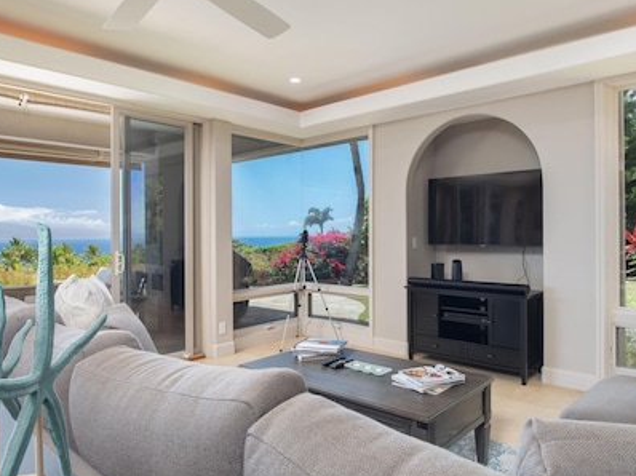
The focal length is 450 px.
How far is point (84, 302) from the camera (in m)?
2.355
